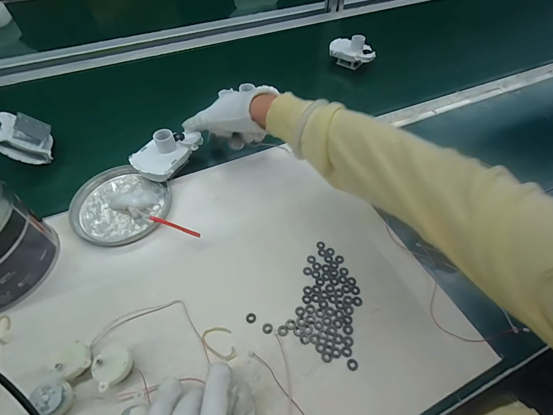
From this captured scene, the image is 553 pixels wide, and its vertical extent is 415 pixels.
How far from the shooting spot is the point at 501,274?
0.207 m

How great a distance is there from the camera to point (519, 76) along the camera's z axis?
0.594 m

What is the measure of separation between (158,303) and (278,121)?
24.4 cm

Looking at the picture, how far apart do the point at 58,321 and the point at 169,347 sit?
126 mm

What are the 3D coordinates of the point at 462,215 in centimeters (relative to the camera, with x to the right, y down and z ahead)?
(13.9, 0.6, 22.6)

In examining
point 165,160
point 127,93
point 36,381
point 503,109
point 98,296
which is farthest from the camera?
point 127,93

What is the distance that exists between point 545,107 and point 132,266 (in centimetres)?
72.8

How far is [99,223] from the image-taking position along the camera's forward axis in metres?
0.399

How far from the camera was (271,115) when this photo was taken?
34.2 cm

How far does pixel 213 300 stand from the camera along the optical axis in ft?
1.104

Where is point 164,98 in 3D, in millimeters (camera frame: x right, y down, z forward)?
(-336, -329, 897)

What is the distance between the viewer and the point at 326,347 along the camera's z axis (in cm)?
30.9

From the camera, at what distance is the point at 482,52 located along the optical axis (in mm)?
1143

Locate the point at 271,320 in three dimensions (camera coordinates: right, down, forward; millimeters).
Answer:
(-6, 122, 324)

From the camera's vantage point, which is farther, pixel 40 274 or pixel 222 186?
pixel 222 186

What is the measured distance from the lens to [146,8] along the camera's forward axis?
104.2cm

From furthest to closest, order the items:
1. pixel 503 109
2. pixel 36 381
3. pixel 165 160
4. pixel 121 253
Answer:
pixel 503 109
pixel 165 160
pixel 121 253
pixel 36 381

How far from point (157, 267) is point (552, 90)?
0.753 meters

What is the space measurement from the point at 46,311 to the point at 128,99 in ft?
2.286

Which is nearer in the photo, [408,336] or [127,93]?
[408,336]

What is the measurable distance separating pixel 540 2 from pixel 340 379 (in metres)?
1.219

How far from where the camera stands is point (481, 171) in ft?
0.783
